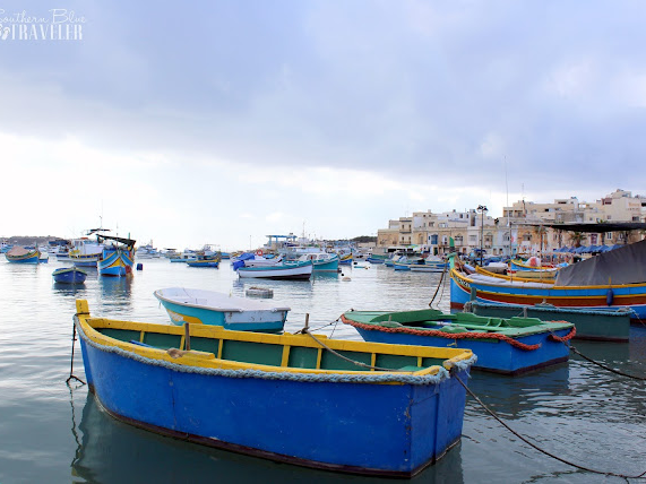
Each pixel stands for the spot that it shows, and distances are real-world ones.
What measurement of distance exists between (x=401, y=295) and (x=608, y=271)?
1670cm

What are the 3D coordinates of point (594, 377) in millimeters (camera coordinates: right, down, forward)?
(6061, 3019, 12053)

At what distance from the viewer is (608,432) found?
8.34 m

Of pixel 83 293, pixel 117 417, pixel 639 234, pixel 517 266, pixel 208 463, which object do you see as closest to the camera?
pixel 208 463

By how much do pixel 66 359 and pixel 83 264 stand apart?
55.7 meters

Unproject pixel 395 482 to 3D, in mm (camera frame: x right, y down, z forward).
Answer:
(832, 2759, 6260)

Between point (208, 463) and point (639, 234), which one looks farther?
point (639, 234)

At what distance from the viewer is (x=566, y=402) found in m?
10.1

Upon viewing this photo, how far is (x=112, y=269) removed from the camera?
49.8 m

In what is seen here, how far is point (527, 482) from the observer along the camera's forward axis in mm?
6673

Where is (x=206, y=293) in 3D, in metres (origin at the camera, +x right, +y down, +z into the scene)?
(-4.49, 1.99, 21.28)

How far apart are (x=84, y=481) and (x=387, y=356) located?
418 centimetres

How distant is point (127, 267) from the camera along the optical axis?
51.2 meters

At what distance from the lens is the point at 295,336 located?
27.2ft

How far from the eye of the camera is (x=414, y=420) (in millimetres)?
6094

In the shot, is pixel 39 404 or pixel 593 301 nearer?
pixel 39 404

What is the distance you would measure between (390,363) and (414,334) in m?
4.37

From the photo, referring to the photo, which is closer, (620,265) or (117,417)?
(117,417)

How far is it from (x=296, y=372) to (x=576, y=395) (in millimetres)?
6840

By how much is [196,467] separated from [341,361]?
8.03 ft

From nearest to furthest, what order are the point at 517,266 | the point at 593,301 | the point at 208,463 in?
the point at 208,463
the point at 593,301
the point at 517,266

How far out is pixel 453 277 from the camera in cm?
2635

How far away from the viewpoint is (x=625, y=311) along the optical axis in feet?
54.5
